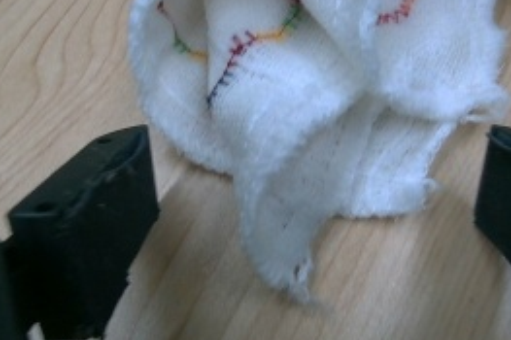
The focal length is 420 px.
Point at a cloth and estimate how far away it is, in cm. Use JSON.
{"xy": [317, 39], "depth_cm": 8.8}
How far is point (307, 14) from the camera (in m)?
0.090
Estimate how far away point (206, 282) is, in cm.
9.4
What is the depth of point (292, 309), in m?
0.092
